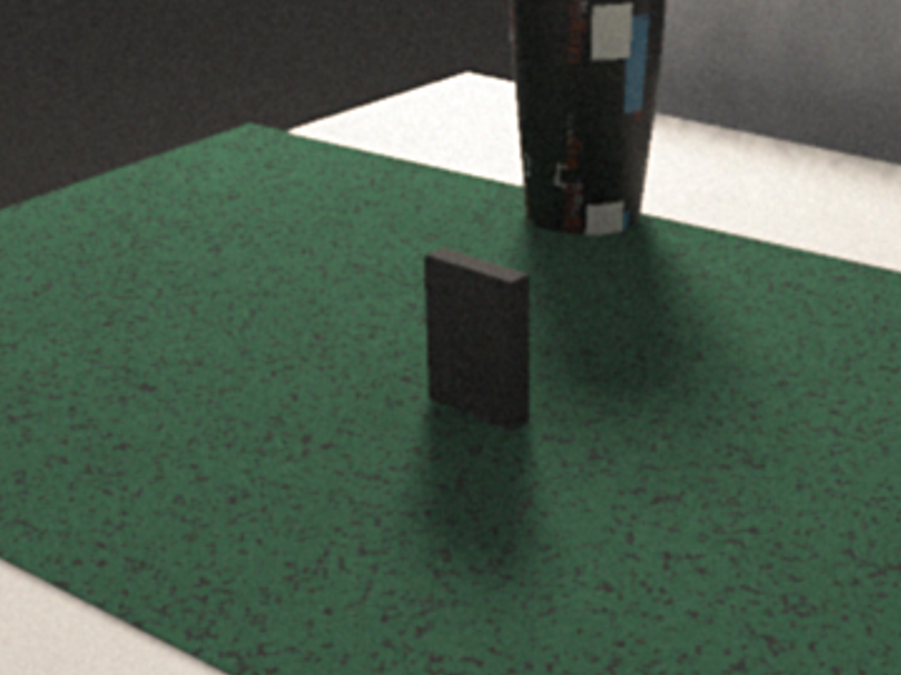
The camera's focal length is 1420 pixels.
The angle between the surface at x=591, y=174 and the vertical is 5°.
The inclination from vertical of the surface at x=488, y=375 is 0°.
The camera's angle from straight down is 65°.
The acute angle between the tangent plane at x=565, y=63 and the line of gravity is 3°.
